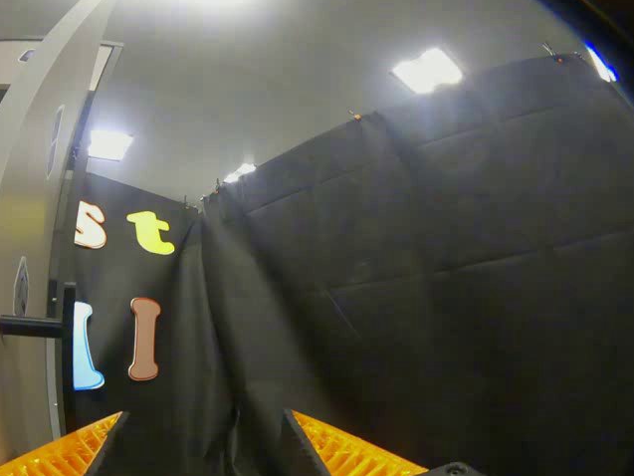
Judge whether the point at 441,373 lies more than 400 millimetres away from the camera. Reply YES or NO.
YES.
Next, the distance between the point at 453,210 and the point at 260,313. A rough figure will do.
Roughly 723 millimetres.
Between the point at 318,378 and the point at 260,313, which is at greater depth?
The point at 260,313.
